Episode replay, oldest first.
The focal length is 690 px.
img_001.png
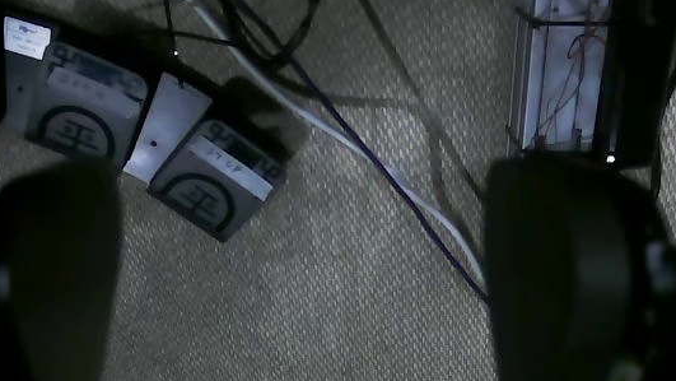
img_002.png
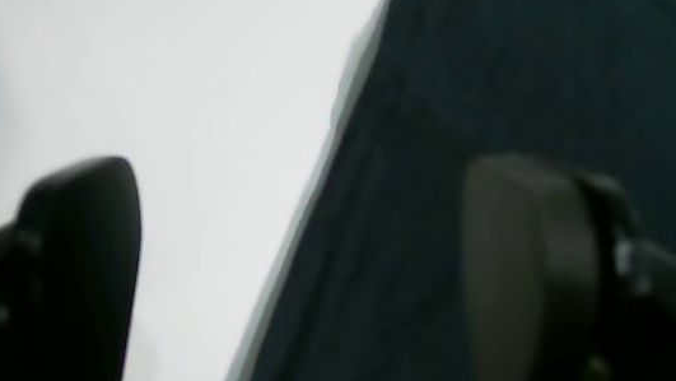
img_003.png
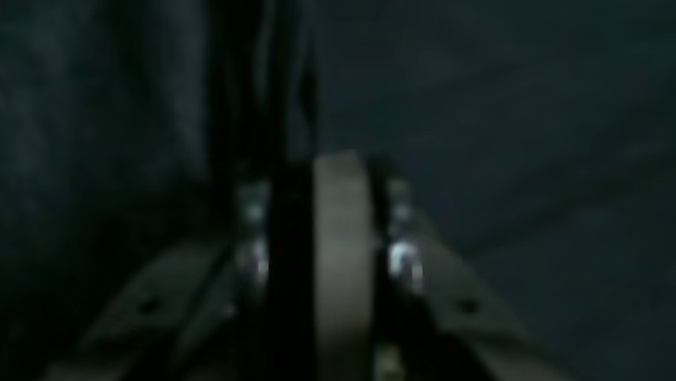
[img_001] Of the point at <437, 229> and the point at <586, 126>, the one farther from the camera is the point at <437, 229>.
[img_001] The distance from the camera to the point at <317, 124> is 611 millimetres.
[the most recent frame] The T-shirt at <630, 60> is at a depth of 181 millimetres.
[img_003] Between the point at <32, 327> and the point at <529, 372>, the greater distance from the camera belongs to the point at <32, 327>.
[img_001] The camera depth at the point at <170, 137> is 597 millimetres.
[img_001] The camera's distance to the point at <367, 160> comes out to 622 millimetres.
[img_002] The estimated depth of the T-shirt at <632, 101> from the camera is 286 millimetres.
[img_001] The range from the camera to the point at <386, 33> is 589 millimetres.
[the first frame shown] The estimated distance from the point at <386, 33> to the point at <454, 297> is 260 millimetres.
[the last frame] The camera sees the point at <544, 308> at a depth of 167 millimetres.
